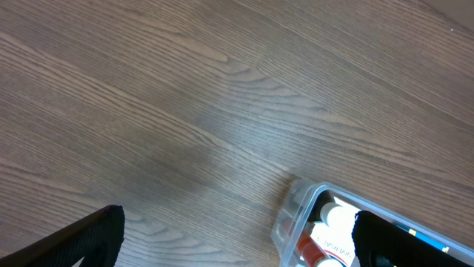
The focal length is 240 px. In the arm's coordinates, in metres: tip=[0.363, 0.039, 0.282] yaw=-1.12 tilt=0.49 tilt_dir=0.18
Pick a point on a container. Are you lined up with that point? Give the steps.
Container: pixel (289, 237)
Going straight down, the gripper lands at: (210, 158)
Gap right in the image ≈ 0.098 m
Gap up in the image ≈ -0.094 m
Image right, in the arm's axes = (cos(yaw), sin(yaw)) = (cos(-1.12), sin(-1.12)) = (0.436, -0.900)
Image up, in the arm's axes = (-sin(yaw), cos(yaw)) = (0.900, 0.436)
Move = gap right · image right + gap up · image up = 0.098 · (0.436, -0.900) + (-0.094) · (0.900, 0.436) = (-0.042, -0.129) m
New position = tip + move = (0.363, 0.039) + (-0.042, -0.129) = (0.321, -0.090) m
Distance to move = √((-0.042)² + (-0.129)²) = 0.136 m
Lined up (within 0.02 m)? 0.136 ≥ 0.02, so no
